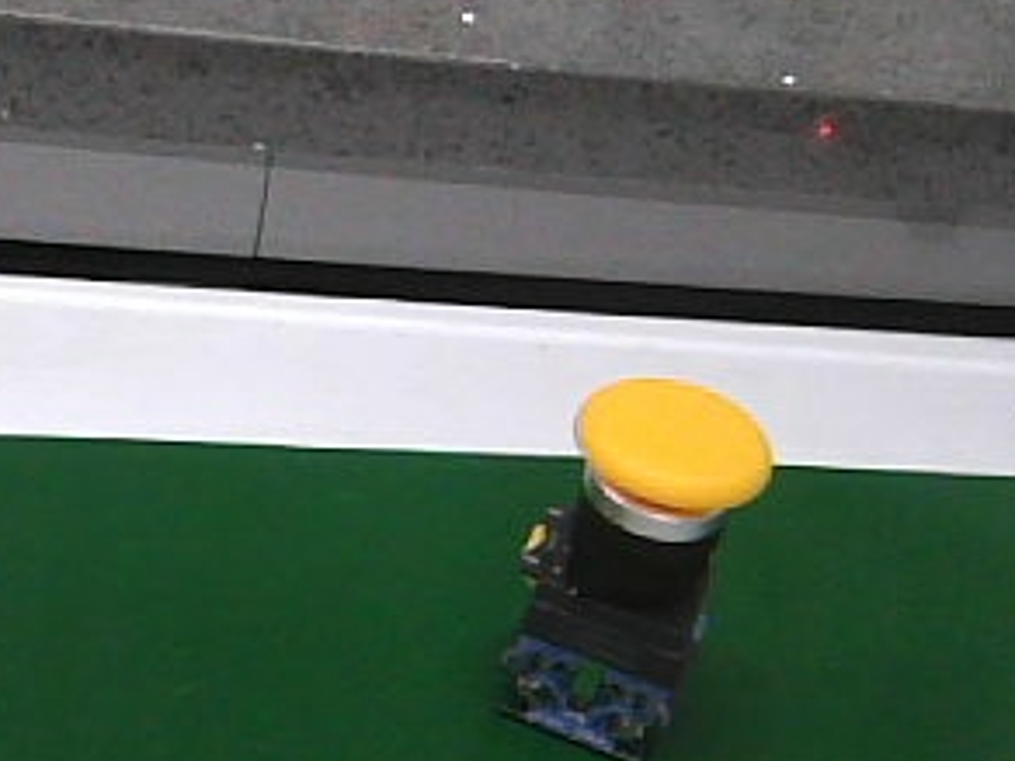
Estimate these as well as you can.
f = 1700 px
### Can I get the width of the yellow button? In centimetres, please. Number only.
3.6

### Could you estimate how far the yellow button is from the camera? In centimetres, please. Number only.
32.5

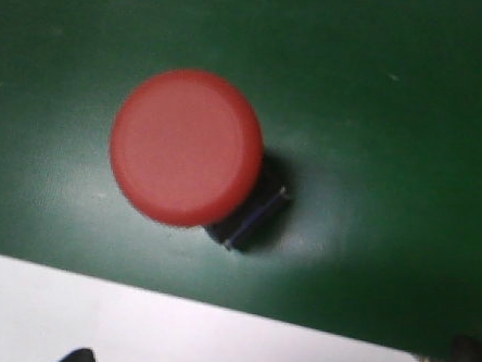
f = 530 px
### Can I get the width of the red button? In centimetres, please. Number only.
3.3

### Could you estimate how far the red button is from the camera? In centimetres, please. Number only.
11.4

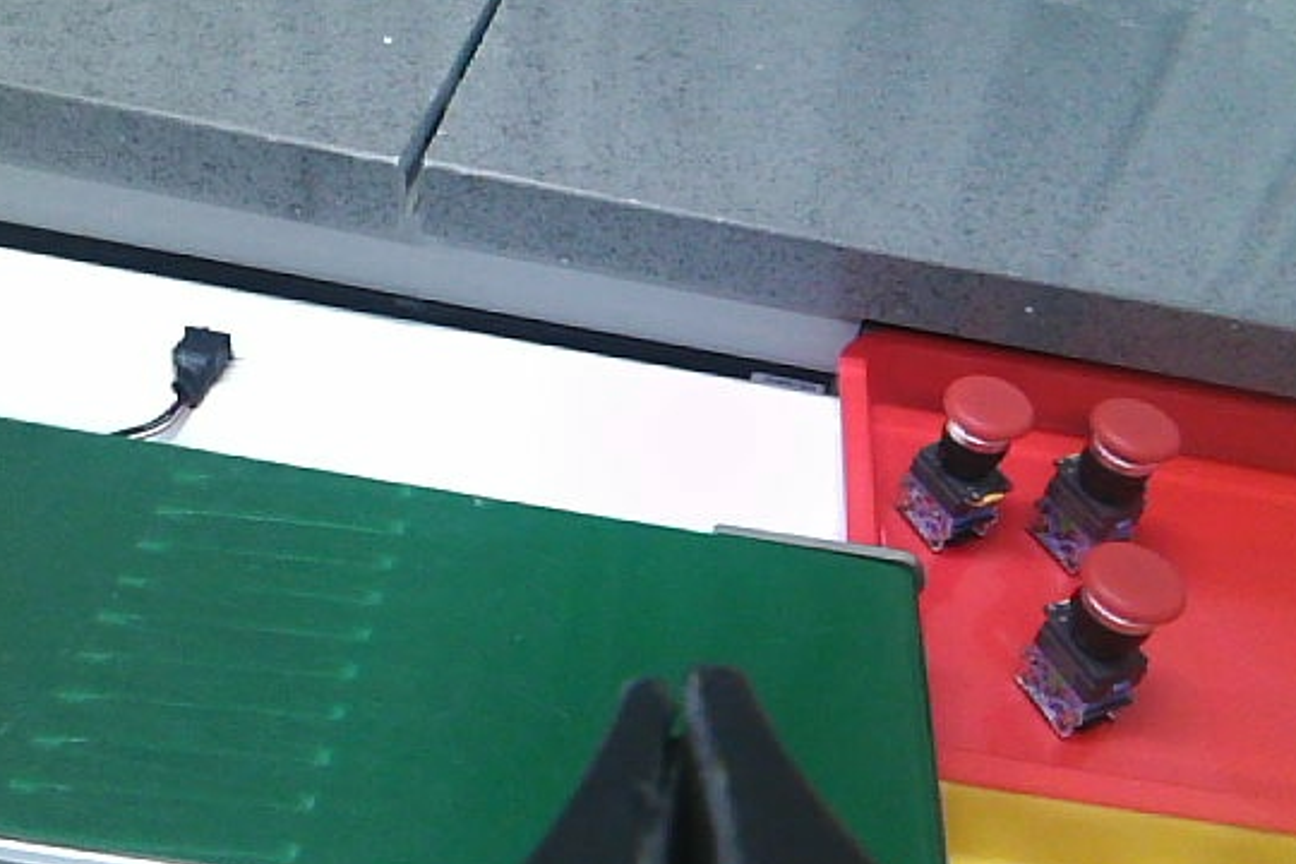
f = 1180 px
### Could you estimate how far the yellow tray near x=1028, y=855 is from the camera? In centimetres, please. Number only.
42.4

